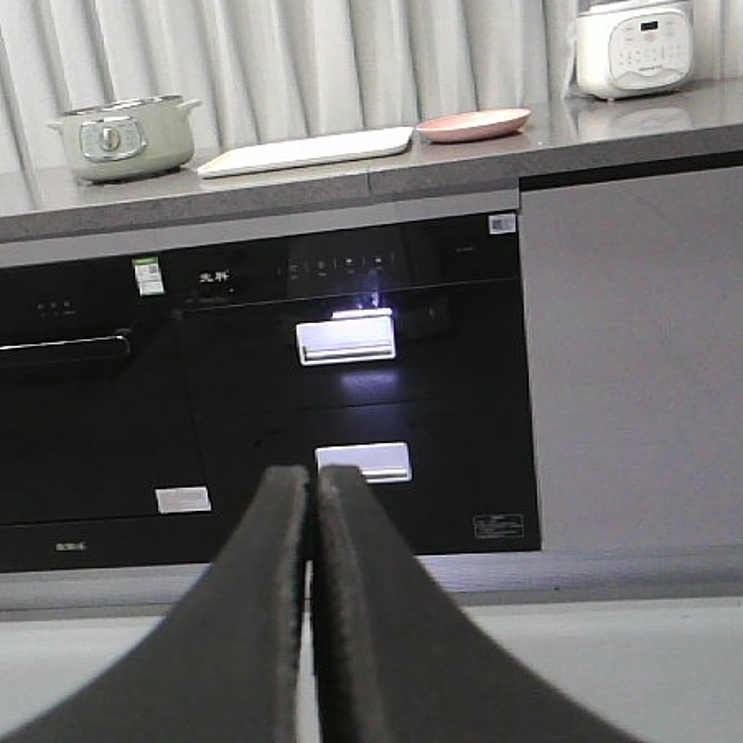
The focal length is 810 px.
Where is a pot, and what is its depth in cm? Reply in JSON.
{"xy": [119, 140], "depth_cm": 149.0}
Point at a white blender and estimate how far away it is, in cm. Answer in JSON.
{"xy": [635, 43], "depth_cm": 153.1}
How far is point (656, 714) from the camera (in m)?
1.236
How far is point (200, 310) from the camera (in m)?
1.390
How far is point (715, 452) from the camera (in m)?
1.356
